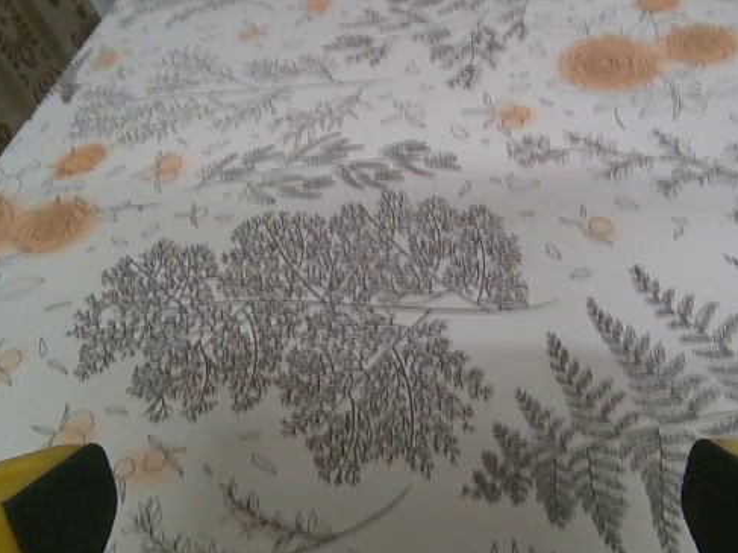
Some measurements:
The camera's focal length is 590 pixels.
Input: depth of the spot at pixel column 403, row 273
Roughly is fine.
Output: 8in.
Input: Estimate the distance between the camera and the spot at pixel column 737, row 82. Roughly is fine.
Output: 9in.
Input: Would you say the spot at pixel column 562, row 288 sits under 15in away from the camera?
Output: Yep.
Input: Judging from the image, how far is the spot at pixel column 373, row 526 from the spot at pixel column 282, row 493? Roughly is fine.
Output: 1in.
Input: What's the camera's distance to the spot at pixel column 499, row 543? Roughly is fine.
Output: 6in.
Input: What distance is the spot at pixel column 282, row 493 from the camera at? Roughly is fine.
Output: 6in.
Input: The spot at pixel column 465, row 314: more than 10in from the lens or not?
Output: Nope.
